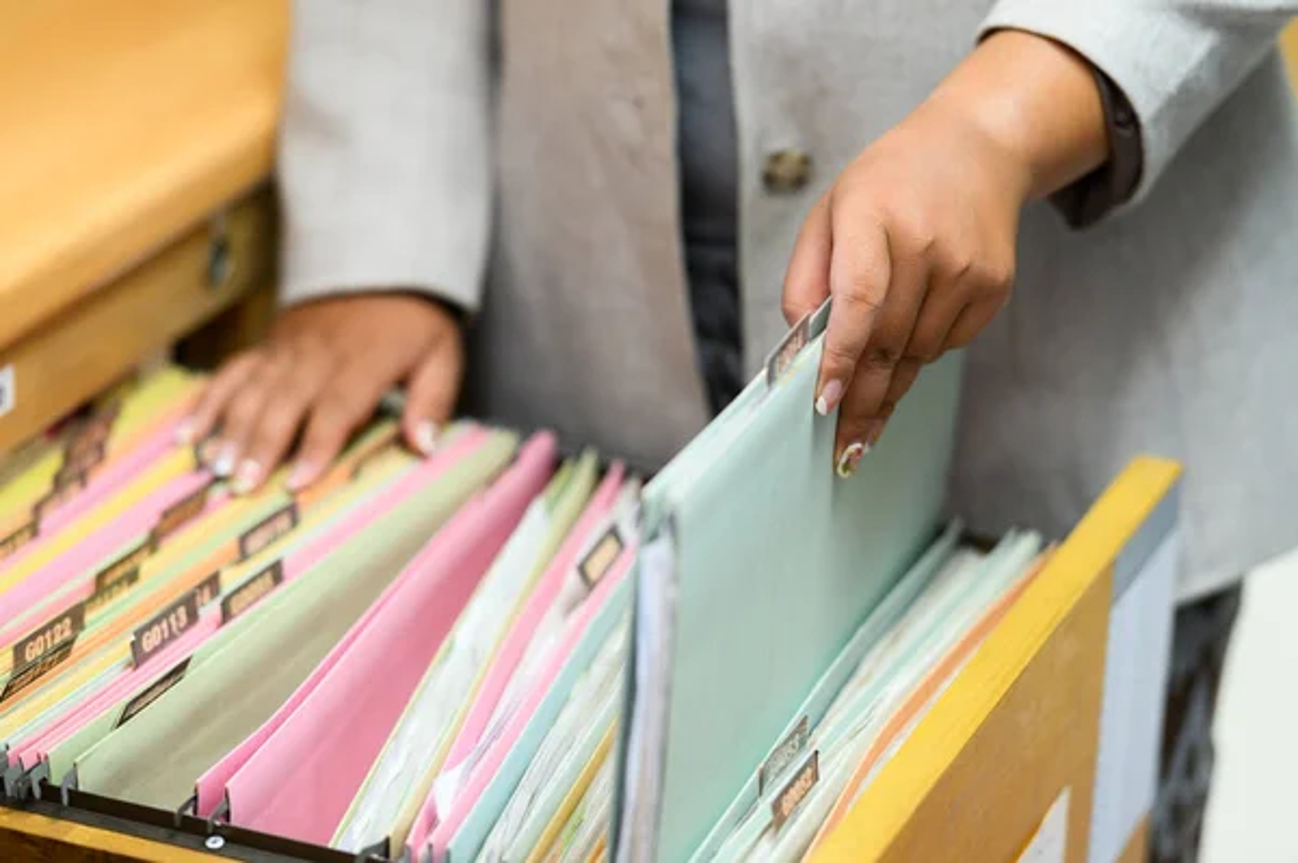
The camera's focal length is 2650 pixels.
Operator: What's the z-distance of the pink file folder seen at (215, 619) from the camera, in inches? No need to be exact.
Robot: around 43 in
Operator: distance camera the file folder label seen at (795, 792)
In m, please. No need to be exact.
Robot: around 0.99 m
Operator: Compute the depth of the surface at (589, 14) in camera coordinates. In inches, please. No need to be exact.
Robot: around 50 in
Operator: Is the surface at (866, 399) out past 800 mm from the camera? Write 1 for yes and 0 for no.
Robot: 1
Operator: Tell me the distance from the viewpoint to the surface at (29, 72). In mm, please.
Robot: around 1310 mm
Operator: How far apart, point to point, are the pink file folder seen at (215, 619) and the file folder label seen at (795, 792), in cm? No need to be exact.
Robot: around 26 cm
